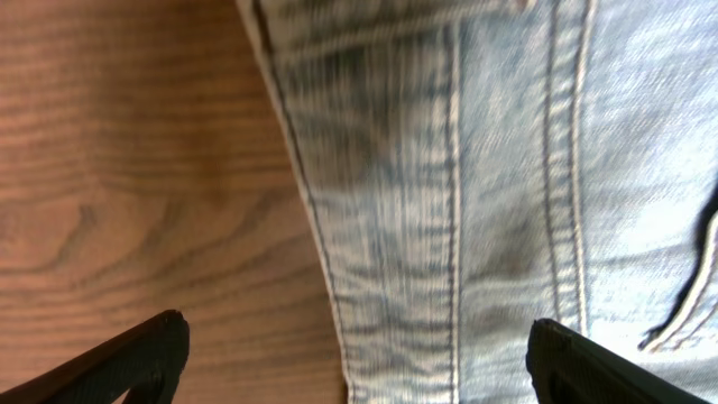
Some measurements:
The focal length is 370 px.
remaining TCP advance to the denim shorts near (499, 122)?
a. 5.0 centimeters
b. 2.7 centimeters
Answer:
b. 2.7 centimeters
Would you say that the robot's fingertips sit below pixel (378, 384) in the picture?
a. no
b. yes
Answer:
a. no
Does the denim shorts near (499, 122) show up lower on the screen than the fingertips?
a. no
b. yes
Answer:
a. no
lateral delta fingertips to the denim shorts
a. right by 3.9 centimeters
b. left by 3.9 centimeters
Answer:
a. right by 3.9 centimeters
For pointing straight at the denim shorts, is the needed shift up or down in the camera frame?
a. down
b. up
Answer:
b. up
